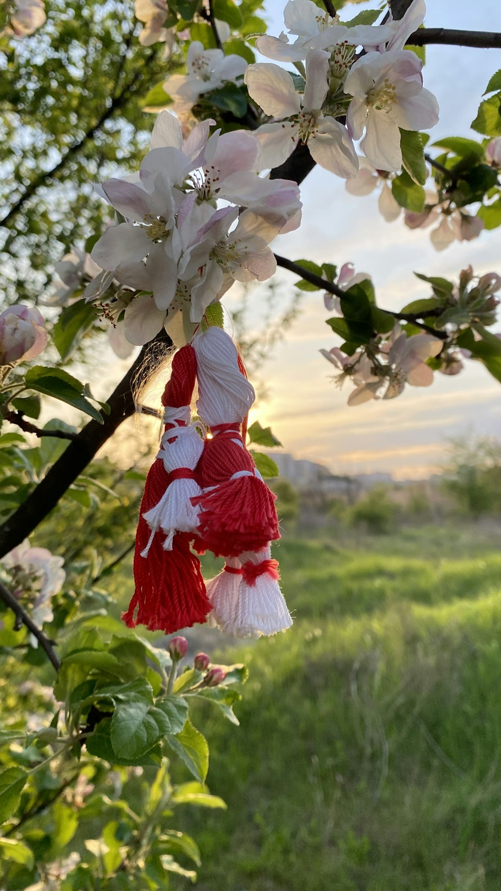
(1) Where along the depth axis is the point at 195,520, counting from the camera (mm)? Digits only.
Solution: 248
(2) Where along the depth axis is the cluster of blossoms located at 189,227, counting from the camera (mm)? Digits only.
Solution: 248
(3) From the camera, how far is the white apple blossom located at 299,117 (mm)? Digits only.
Solution: 278
